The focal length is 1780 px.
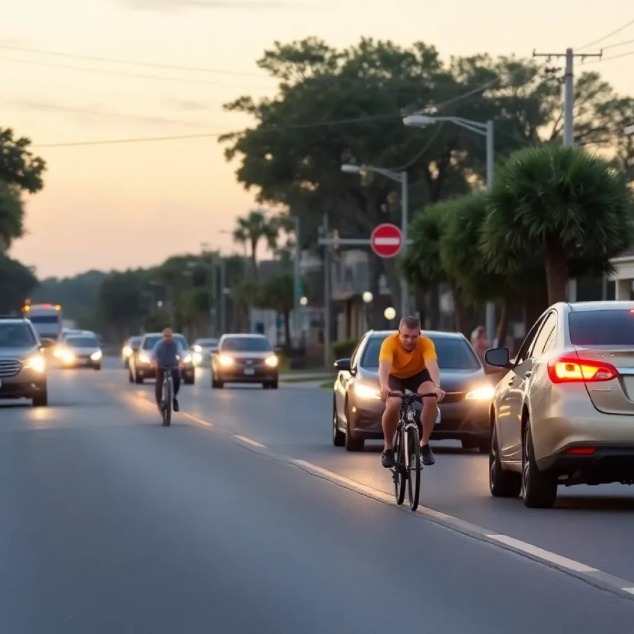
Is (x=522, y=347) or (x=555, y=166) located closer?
(x=522, y=347)

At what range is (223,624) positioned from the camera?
9.01m

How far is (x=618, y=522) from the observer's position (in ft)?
45.2

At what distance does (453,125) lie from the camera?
256 feet

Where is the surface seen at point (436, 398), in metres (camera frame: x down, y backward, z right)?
(0.69, -15.11, 1.01)

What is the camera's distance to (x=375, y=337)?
23.8m

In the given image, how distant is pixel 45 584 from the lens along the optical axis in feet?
34.7

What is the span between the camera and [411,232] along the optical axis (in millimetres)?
52688

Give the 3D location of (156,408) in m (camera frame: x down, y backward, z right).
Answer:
(1.88, -36.41, -3.27)

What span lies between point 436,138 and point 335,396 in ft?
176

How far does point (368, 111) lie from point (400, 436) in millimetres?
62911

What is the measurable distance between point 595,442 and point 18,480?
6.86m

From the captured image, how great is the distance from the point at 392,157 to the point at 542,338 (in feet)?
204

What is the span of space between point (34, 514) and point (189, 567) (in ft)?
12.5

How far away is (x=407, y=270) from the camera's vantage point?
52.2 meters

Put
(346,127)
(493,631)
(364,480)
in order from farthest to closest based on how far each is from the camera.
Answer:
(346,127) → (364,480) → (493,631)

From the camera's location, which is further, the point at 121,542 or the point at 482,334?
the point at 482,334

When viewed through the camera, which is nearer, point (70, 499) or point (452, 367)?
point (70, 499)

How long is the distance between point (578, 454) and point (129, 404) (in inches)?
1006

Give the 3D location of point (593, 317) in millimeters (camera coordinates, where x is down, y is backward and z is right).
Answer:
(3, -14523, 2253)

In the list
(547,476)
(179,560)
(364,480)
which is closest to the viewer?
(179,560)

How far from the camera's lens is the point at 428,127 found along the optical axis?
77438 mm

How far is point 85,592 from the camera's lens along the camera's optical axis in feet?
33.3
